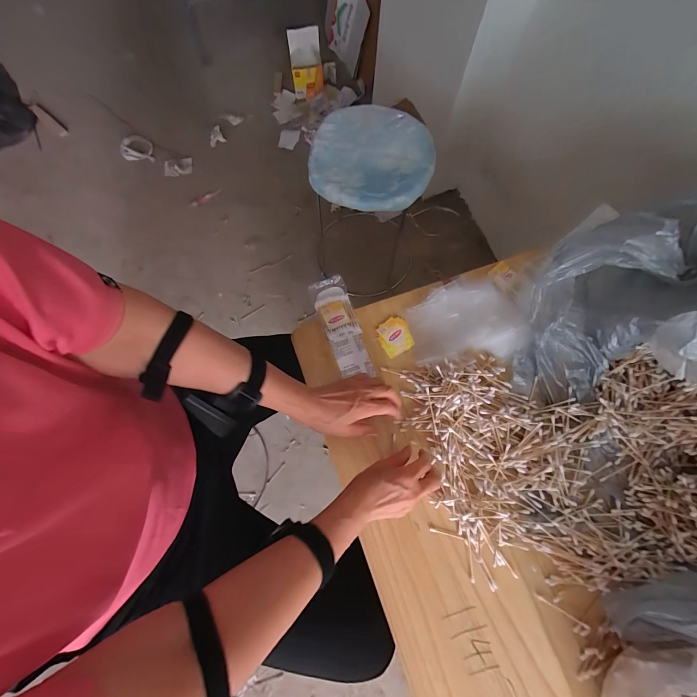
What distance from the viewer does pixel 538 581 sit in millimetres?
442

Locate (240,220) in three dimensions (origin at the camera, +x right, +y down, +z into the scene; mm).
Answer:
(-396, -469, 1191)

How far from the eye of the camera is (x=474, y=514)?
0.456 metres

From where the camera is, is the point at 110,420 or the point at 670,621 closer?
the point at 110,420

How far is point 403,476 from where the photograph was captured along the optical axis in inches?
16.02

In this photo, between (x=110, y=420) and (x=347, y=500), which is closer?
(x=110, y=420)

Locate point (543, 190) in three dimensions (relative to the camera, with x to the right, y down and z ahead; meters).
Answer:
(0.610, -0.495, 1.019)

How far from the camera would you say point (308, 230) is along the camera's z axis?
1.180 meters

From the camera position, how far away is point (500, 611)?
0.433 metres

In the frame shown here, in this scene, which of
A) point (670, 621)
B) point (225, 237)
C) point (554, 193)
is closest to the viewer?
point (670, 621)

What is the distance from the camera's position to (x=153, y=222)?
1.188 m

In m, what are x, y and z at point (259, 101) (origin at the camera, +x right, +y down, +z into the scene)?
(-0.389, -1.079, 1.421)

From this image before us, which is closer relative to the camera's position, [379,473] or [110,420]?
[110,420]

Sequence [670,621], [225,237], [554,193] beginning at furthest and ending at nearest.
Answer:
[225,237] → [554,193] → [670,621]

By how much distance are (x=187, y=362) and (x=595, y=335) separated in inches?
21.99

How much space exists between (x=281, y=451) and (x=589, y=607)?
0.737 meters

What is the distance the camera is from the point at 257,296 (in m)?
1.093

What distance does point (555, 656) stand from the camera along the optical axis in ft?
1.369

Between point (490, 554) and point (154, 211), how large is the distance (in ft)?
4.625

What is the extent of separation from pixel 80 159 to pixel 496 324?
5.301 ft

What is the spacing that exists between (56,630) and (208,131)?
1.514 metres

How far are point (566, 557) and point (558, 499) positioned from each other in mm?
74

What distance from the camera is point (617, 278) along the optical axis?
469mm
